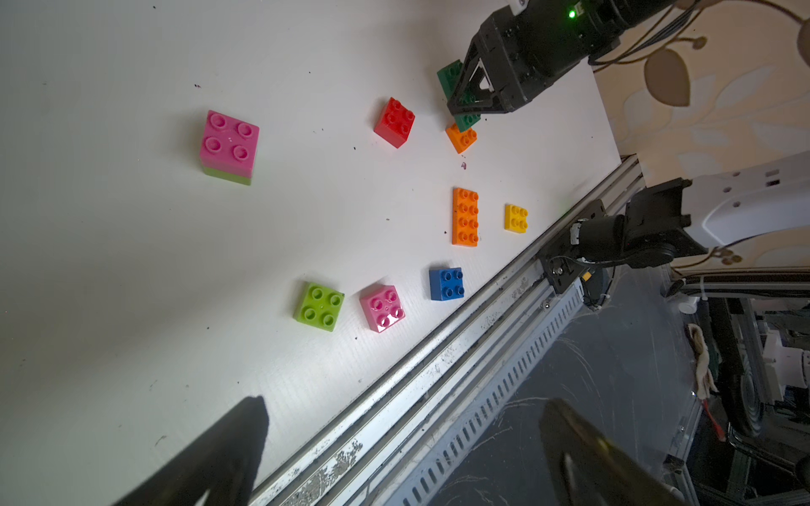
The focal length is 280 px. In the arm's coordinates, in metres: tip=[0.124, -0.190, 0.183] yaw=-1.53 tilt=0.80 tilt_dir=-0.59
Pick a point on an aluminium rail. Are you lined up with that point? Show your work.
Aluminium rail: pixel (438, 364)
Where the gripper would land if lowered vertically: (297, 343)
Offset right in the picture ≈ 0.146 m
Offset up in the picture ≈ -0.031 m
Picture right, in the arm's axes = (cos(yaw), sin(yaw)) = (cos(-1.53), sin(-1.53)) = (0.041, -0.999)
Picture up, in the arm's axes = (-sin(yaw), cos(yaw)) = (0.999, 0.041)
Move = offset right · picture right + offset up · picture up = 0.146 · (0.041, -0.999) + (-0.031) · (0.999, 0.041) = (-0.025, -0.147) m
New position = tip + move = (0.124, -0.190) + (-0.025, -0.147) = (0.099, -0.337) m
Length of the move = √((-0.025)² + (-0.147)²) = 0.149 m
Lined up (within 0.02 m)? 0.149 ≥ 0.02, so no
